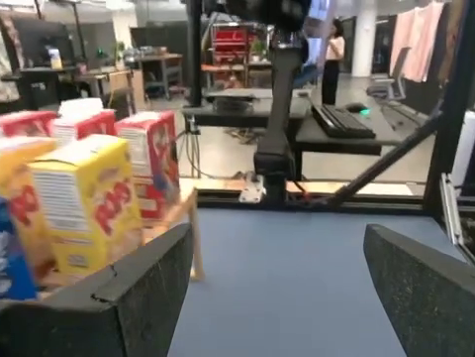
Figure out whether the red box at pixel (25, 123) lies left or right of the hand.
left
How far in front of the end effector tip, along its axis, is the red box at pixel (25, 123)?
248 mm
